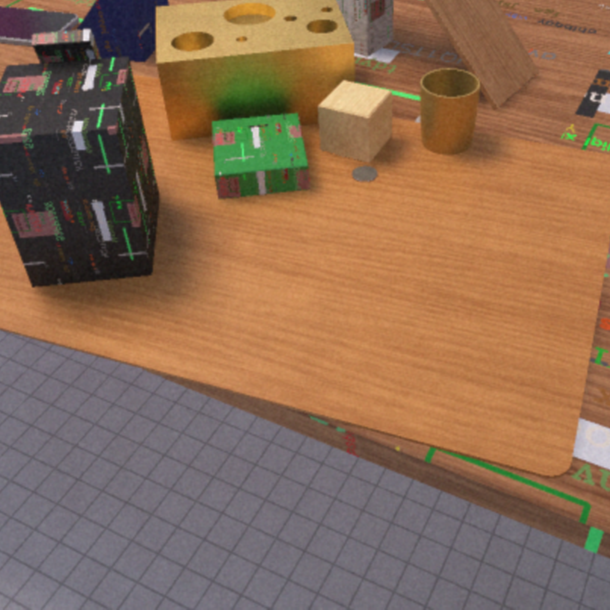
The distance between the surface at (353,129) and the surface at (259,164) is 3 inches.
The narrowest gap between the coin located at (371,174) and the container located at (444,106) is 2 inches.
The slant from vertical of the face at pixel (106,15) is 0°.
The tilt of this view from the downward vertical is 46°.
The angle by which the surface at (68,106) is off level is 0°.
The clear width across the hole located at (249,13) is 2 inches.
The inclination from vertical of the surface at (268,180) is 0°.
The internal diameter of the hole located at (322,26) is 1 inch.
